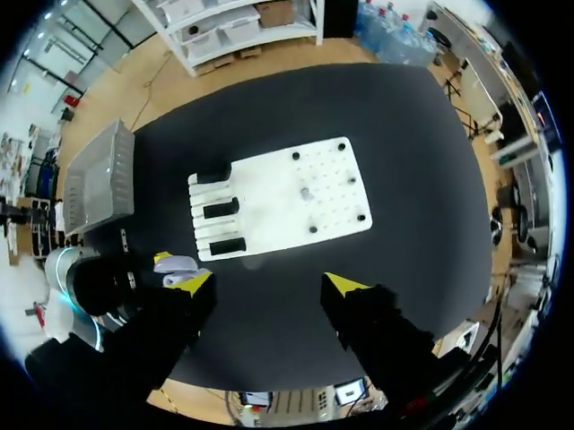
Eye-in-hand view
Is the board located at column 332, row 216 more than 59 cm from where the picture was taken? no
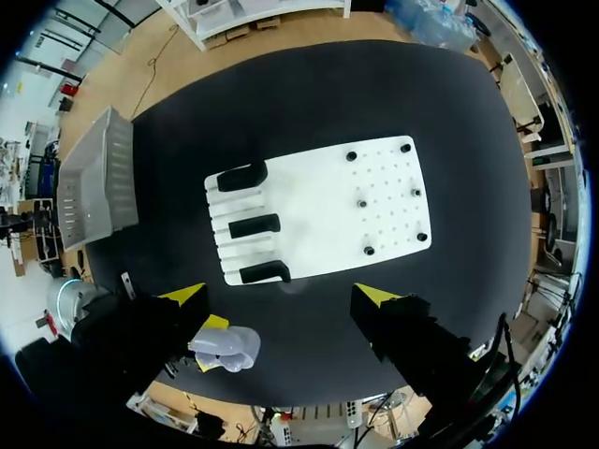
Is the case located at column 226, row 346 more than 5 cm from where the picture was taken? yes
